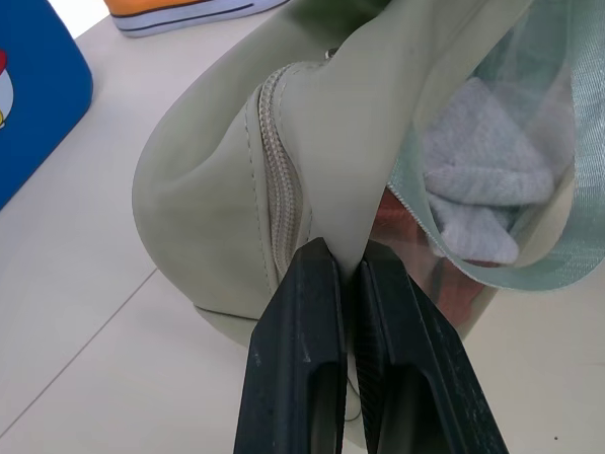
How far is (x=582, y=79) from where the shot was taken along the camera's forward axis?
17.8cm

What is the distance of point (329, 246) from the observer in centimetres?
8.7

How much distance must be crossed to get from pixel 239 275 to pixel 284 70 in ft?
0.206

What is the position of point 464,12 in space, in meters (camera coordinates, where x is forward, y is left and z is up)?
(0.106, -0.044, 0.058)

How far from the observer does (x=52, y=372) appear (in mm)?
241

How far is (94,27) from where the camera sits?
51.5cm

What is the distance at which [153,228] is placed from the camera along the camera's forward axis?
0.395 ft

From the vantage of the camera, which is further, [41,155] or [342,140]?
[41,155]

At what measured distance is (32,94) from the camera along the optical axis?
352 mm

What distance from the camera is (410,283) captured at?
7.4cm

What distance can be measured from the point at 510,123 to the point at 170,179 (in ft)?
0.564

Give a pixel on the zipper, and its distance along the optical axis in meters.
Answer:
(281, 206), 0.101 meters

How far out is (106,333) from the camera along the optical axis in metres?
0.247

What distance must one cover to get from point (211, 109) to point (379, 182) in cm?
5.6

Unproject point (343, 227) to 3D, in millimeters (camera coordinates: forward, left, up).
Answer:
(83, -8, 0)

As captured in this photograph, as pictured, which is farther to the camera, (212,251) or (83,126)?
(83,126)

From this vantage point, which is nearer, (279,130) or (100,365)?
(279,130)

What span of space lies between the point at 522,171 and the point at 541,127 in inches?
1.06
